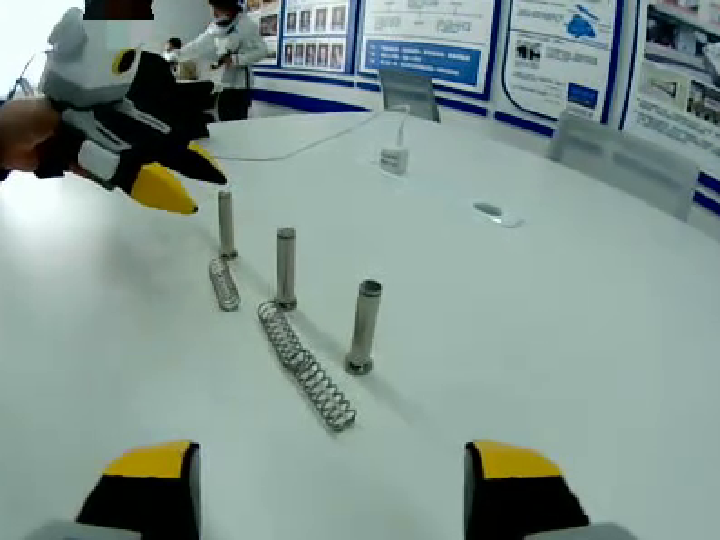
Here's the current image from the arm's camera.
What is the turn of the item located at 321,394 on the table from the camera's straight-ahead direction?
About 37 deg.

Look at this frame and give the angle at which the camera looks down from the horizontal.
About 31 deg.

